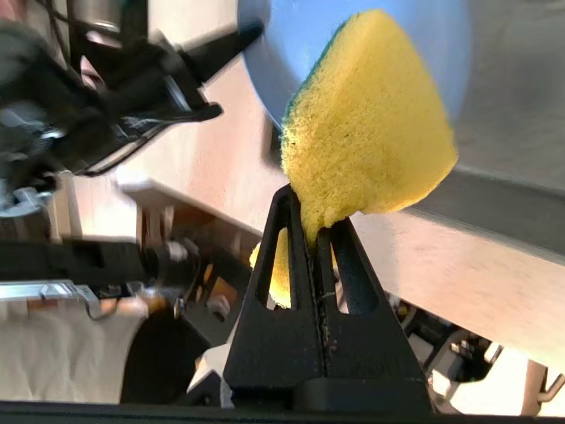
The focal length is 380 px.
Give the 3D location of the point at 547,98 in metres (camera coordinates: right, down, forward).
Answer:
(0.332, -0.142, 0.485)

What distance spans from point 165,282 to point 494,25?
606 mm

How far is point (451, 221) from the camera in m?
0.382

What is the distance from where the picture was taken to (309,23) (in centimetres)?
32.4

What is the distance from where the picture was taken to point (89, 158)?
12.91 inches

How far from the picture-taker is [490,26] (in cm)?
51.0

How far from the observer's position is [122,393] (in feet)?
3.281

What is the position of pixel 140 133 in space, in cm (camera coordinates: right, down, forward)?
(-12.6, -6.9, 33.4)

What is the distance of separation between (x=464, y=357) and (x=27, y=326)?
1.313 m

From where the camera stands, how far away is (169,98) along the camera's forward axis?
1.055 feet

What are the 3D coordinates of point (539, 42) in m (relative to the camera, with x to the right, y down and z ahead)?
(0.318, -0.210, 0.480)

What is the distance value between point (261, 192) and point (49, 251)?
0.951 feet

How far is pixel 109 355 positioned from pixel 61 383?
14.3 centimetres

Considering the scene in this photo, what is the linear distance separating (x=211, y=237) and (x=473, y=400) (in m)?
0.936

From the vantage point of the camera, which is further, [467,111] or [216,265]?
[216,265]

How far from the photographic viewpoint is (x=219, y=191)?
610 millimetres

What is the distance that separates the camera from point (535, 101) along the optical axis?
0.494 m

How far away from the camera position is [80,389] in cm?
100.4

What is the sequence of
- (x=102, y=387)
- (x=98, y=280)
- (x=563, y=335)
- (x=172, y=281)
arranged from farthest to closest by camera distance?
(x=102, y=387)
(x=172, y=281)
(x=98, y=280)
(x=563, y=335)

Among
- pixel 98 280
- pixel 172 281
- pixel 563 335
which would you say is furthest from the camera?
pixel 172 281

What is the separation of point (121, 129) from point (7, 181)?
0.341 feet

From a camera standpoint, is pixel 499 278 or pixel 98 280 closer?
pixel 499 278

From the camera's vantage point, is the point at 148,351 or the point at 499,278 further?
the point at 148,351
